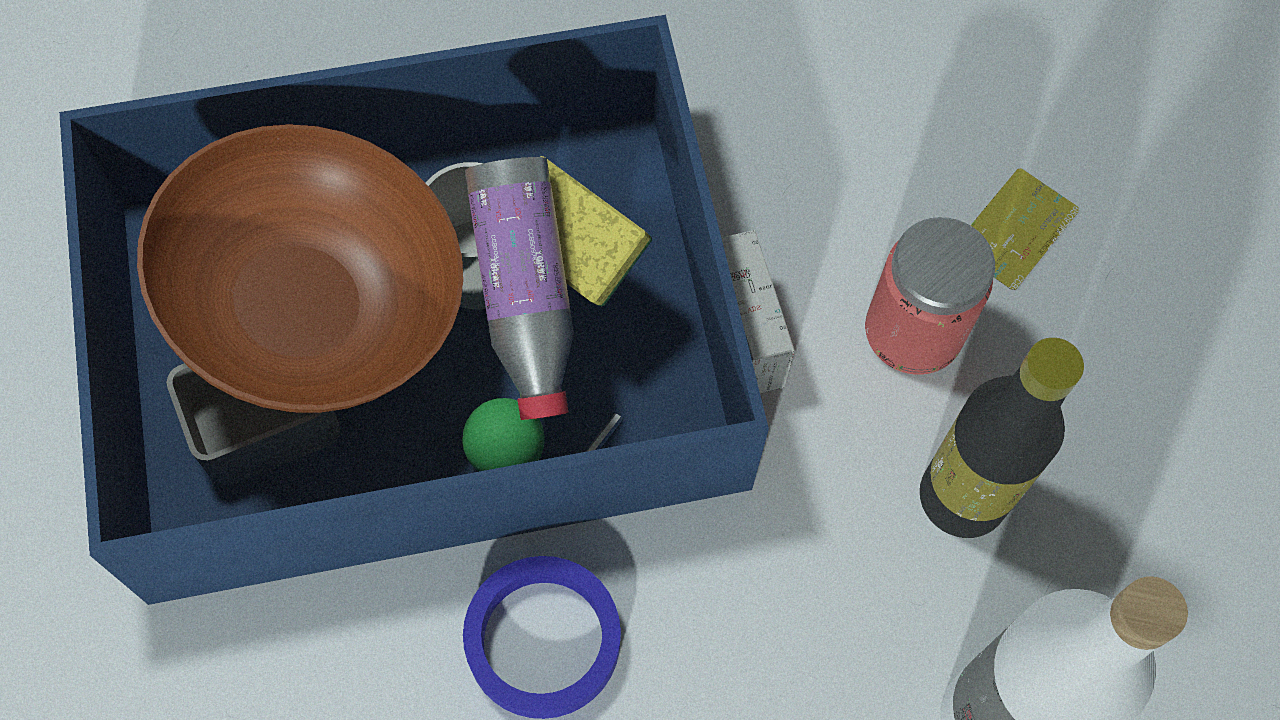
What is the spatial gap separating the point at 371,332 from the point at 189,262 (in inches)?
4.75

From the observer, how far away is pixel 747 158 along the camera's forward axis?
1.126 m

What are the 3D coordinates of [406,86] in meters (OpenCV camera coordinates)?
(-0.157, -0.184, 1.034)

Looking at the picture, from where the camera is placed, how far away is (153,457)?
40.46 inches

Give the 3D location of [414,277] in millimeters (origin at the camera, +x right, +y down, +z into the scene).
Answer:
(-146, -54, 999)

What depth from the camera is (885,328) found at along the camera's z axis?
1021 millimetres

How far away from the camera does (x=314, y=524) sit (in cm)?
91.1

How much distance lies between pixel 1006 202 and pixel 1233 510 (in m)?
0.266

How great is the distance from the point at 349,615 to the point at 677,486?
0.745 ft

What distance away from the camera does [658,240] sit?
1095 mm

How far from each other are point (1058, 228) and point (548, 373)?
0.408 metres

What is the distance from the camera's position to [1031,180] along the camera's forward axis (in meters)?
1.121

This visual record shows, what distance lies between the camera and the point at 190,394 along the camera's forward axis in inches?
40.46

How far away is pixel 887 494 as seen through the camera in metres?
1.029

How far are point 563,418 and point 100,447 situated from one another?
0.975 ft

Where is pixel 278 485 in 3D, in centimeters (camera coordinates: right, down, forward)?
(-24.0, 8.3, 102.1)

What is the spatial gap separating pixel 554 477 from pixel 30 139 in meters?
0.499

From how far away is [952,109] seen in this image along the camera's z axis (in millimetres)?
1144
